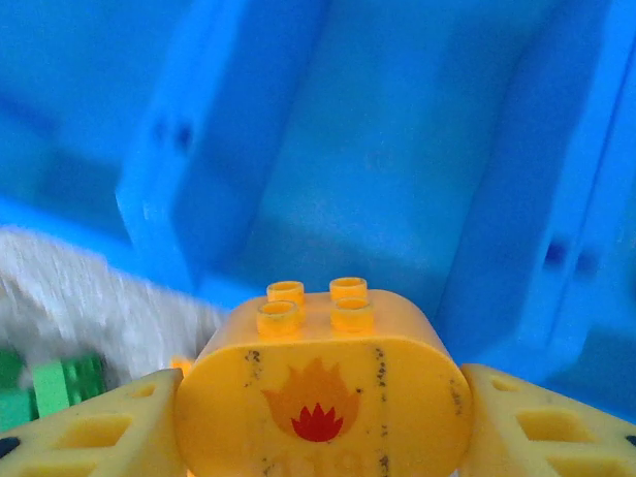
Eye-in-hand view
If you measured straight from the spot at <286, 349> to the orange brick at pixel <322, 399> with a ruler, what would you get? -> 11 millimetres
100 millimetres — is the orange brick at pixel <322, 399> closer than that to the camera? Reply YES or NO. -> YES
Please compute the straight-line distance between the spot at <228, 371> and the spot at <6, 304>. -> I get 274 millimetres.
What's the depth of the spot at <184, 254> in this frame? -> It's 174 millimetres away.
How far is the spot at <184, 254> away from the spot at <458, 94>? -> I get 198 millimetres.
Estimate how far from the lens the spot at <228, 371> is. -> 76 millimetres.
